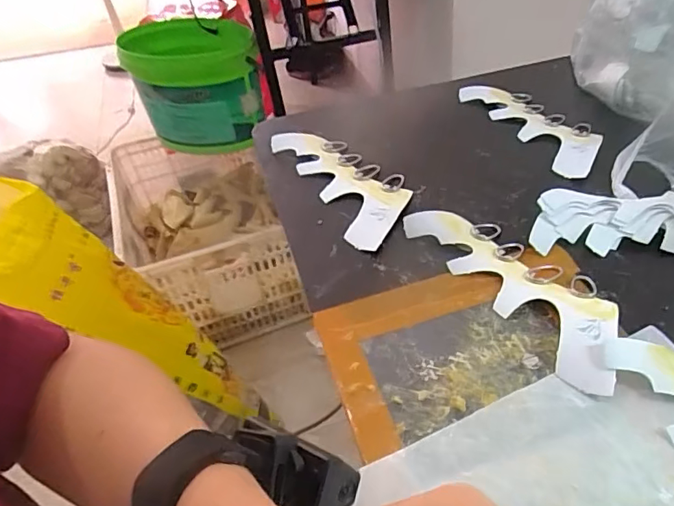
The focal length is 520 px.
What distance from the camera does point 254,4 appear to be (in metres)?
1.443

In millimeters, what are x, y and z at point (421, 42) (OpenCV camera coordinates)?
(249, -602, 1492)

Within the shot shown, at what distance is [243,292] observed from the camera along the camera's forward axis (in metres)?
1.308

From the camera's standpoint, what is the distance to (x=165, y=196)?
5.477 ft

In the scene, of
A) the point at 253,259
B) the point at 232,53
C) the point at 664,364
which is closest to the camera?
the point at 664,364

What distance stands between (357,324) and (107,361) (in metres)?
0.176

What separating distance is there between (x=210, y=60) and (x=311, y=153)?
91.0 cm

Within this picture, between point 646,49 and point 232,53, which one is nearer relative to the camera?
point 646,49

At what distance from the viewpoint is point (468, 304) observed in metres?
0.404

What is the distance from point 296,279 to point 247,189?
1.543ft

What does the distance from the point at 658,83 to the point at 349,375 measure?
18.27 inches

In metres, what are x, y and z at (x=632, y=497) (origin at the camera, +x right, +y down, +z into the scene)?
(0.171, 0.141, 0.274)

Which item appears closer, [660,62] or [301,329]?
[660,62]

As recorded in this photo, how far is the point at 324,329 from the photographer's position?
0.406 meters

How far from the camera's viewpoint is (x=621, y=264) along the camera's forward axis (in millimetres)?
415

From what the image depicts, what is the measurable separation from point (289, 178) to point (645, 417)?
1.365 ft

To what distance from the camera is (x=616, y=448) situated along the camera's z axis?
0.294 m

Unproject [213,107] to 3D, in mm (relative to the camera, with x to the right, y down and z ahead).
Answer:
(-308, -369, 1386)

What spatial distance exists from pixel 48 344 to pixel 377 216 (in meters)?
0.291

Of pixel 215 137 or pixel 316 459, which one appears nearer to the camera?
pixel 316 459

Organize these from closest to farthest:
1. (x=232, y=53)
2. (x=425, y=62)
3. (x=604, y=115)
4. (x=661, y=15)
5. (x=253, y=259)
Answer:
(x=661, y=15) → (x=604, y=115) → (x=253, y=259) → (x=232, y=53) → (x=425, y=62)

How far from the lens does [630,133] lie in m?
0.524

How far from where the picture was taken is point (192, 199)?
1.672 meters
